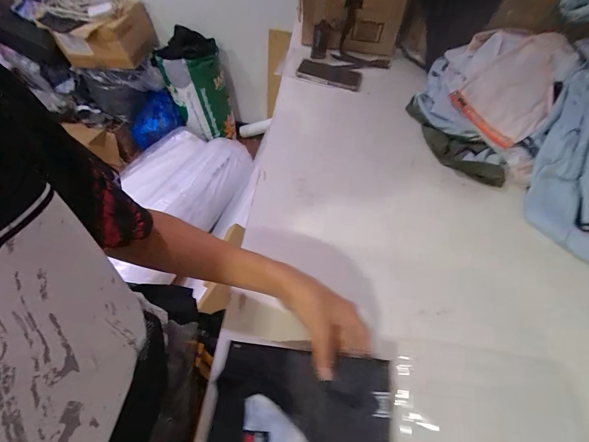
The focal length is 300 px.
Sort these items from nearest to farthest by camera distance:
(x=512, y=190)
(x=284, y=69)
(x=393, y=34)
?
(x=512, y=190) → (x=284, y=69) → (x=393, y=34)

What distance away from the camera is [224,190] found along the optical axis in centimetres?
147.4

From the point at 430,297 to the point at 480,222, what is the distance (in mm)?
191

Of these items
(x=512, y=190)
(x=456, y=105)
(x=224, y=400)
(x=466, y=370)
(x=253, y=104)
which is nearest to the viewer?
(x=224, y=400)

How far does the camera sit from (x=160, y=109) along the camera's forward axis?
61.04 inches

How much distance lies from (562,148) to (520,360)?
16.08 inches

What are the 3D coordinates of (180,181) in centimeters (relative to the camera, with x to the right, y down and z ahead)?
(-57.5, -19.9, 151.4)

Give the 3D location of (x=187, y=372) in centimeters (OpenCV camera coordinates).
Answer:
(-14.9, 21.1, 42.0)

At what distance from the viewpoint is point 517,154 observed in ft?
1.97

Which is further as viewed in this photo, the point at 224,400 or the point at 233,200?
the point at 233,200

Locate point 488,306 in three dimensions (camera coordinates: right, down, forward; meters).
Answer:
(0.295, 0.130, 0.457)

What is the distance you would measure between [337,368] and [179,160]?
1432 millimetres

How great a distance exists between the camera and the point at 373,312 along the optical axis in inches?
17.69

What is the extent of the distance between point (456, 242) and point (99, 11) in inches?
63.83

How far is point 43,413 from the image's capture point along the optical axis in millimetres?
241

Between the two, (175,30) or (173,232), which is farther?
(175,30)

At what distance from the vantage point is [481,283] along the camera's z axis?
0.48 metres

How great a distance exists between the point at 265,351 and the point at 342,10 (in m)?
0.79

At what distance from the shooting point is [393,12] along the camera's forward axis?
29.63 inches

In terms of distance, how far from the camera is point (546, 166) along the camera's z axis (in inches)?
22.65

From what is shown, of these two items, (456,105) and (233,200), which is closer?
(456,105)

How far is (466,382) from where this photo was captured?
15.88 inches

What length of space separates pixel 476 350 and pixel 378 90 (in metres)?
0.66
